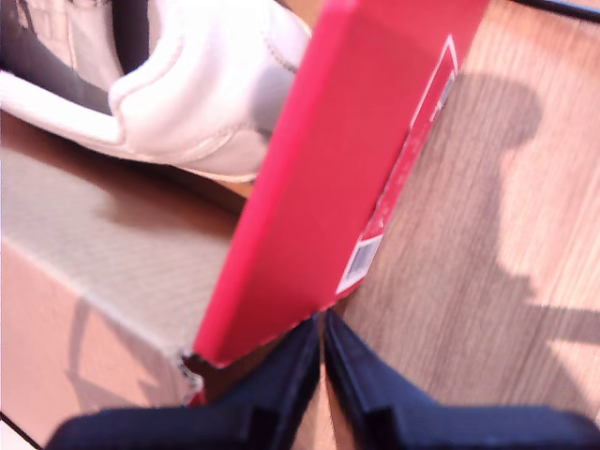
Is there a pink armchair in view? no
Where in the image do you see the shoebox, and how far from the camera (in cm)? (347, 159), 9.7 centimeters
